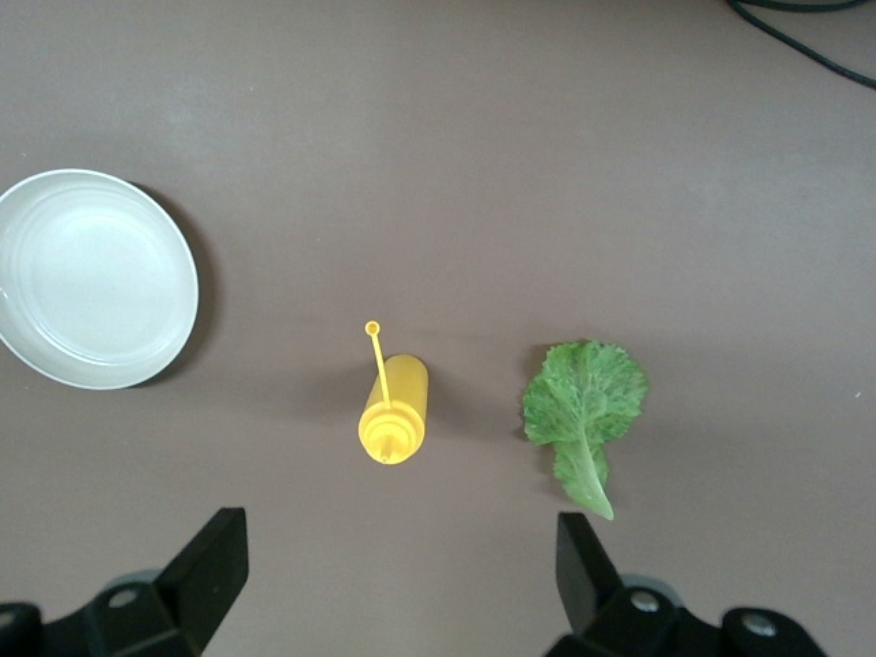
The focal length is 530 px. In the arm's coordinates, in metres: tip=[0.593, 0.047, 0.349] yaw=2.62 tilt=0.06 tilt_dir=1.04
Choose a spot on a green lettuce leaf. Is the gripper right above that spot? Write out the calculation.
Green lettuce leaf: at (582, 403)
Spot straight below the gripper: (426, 331)
Error right in the picture ≈ 0.146 m
Error up in the picture ≈ -0.068 m
Picture right, in the arm's axes = (cos(yaw), sin(yaw)) = (cos(2.62), sin(2.62)) = (-0.867, 0.498)
Picture up, in the arm's axes = (-sin(yaw), cos(yaw)) = (-0.498, -0.867)
Move = error right × picture right + error up × picture up = 0.146 × (-0.867, 0.498) + (-0.068) × (-0.498, -0.867) = (-0.093, 0.132) m
Goal = tip + move = (0.593, 0.047) + (-0.093, 0.132) = (0.500, 0.179) m
Distance to move = √((-0.093)² + 0.132²) = 0.161 m
Lined up (within 0.02 m)? 0.161 ≥ 0.02, so no
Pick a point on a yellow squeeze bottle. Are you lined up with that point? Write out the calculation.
Yellow squeeze bottle: at (393, 416)
Spot straight below the gripper: (426, 331)
Error right in the picture ≈ -0.022 m
Error up in the picture ≈ -0.036 m
Picture right, in the arm's axes = (cos(yaw), sin(yaw)) = (cos(2.62), sin(2.62)) = (-0.867, 0.498)
Picture up, in the arm's axes = (-sin(yaw), cos(yaw)) = (-0.498, -0.867)
Move = error right × picture right + error up × picture up = -0.022 × (-0.867, 0.498) + (-0.036) × (-0.498, -0.867) = (0.037, 0.020) m
Goal = tip + move = (0.593, 0.047) + (0.037, 0.020) = (0.630, 0.067) m
Distance to move = √(0.037² + 0.020²) = 0.042 m
Lined up (within 0.02 m)? 0.042 ≥ 0.02, so no
